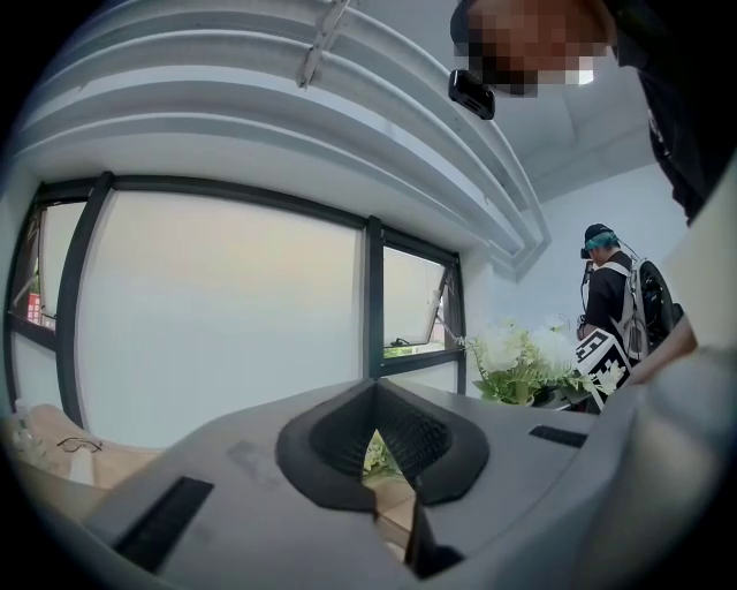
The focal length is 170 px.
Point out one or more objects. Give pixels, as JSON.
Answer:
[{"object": "person", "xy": [610, 301]}]

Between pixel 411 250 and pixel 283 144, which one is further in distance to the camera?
pixel 411 250

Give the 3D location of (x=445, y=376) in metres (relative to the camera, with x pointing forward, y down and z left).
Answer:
(1.249, 0.639, -0.584)

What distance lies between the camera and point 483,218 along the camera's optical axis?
124.9cm

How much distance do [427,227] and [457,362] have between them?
1.116 m

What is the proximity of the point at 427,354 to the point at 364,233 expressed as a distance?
0.904 meters

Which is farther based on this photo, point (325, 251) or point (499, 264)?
point (499, 264)

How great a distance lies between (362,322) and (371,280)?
0.764ft

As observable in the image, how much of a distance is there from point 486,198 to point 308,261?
1268 mm

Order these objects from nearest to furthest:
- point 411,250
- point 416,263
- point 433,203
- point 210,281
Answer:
point 210,281
point 433,203
point 411,250
point 416,263

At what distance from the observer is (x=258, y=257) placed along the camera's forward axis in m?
0.735

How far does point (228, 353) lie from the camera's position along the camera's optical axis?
611 mm

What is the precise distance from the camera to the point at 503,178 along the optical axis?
67.08 inches

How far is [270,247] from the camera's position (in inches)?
30.32

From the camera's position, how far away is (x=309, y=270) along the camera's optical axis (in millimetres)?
864

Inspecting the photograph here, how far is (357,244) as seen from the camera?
3.422ft

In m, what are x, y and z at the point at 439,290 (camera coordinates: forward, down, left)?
(1.550, -0.043, -0.630)

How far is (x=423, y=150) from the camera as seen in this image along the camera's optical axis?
771mm
